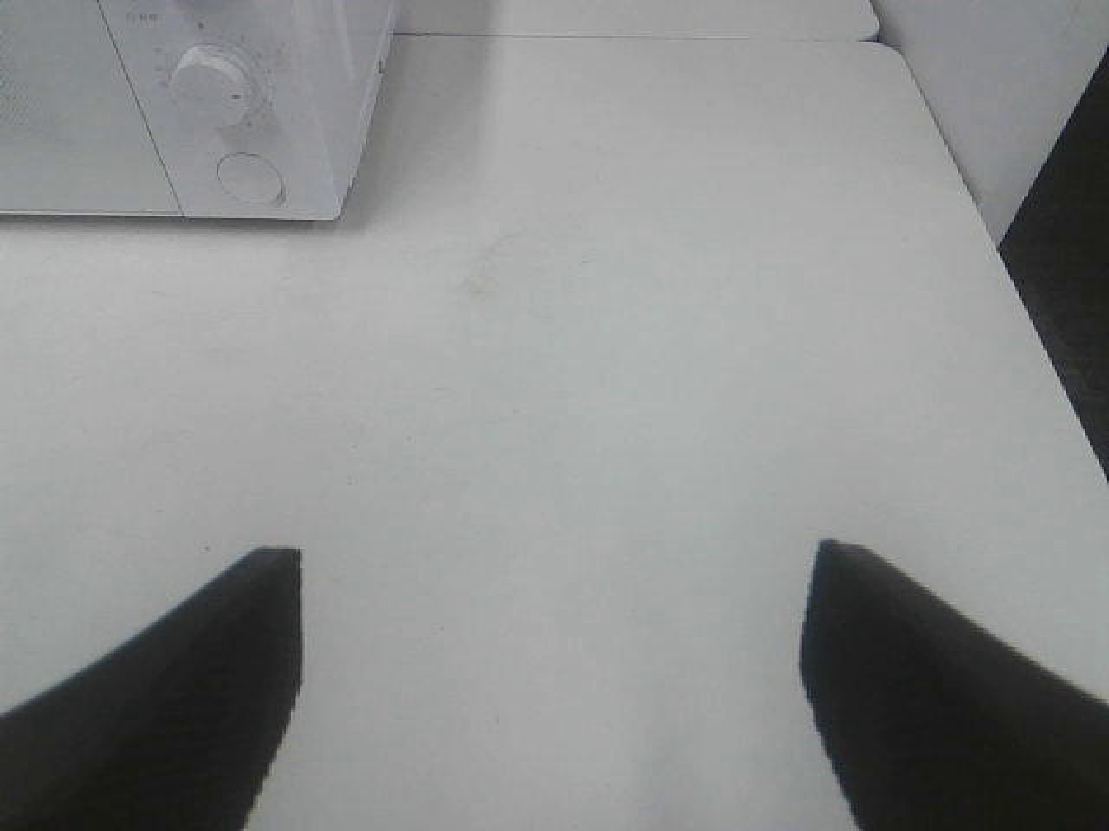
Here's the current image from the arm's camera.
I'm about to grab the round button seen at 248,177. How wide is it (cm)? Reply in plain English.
Roughly 3.5cm.
